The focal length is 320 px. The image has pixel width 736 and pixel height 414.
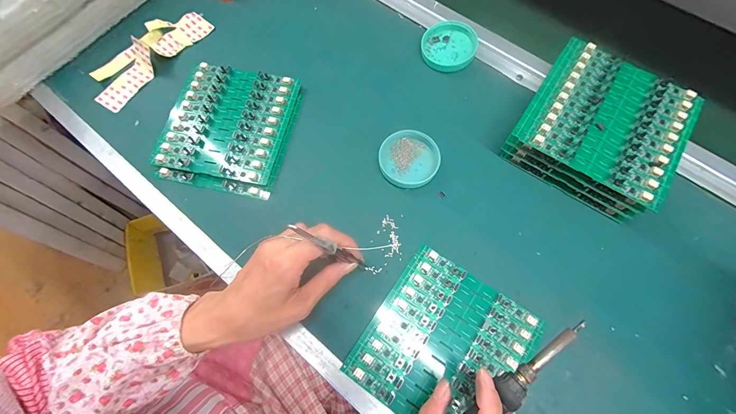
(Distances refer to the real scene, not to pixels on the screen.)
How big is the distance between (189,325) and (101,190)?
2.787ft

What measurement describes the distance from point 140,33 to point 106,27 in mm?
53

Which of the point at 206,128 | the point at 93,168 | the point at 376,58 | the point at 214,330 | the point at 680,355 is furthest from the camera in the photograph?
the point at 93,168

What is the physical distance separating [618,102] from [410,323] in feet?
0.986

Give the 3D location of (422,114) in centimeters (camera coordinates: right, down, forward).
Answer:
(6.5, -11.1, 38.6)

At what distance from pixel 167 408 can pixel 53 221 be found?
0.729m

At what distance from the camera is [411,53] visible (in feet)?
1.329

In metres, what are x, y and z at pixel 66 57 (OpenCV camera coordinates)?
(-0.382, -0.190, 0.411)

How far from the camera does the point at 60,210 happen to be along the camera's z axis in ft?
2.588

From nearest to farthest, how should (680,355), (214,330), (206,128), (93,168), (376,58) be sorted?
(214,330) < (680,355) < (206,128) < (376,58) < (93,168)

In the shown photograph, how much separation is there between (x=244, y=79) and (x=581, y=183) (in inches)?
15.26

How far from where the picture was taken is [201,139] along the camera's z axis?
0.360 meters

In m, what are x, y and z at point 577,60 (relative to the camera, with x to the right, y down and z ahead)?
(0.215, -0.150, 0.332)

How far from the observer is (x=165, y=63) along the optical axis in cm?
41.1

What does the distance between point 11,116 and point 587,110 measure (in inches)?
37.63

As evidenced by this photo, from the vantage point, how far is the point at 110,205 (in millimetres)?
925

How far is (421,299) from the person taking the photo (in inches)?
12.09

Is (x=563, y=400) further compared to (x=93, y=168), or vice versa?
(x=93, y=168)

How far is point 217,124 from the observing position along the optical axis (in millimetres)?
367

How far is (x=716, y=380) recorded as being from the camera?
0.279 meters

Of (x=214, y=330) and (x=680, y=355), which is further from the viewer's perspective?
(x=680, y=355)

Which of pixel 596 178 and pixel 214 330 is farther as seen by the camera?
pixel 596 178

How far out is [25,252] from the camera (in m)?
1.075
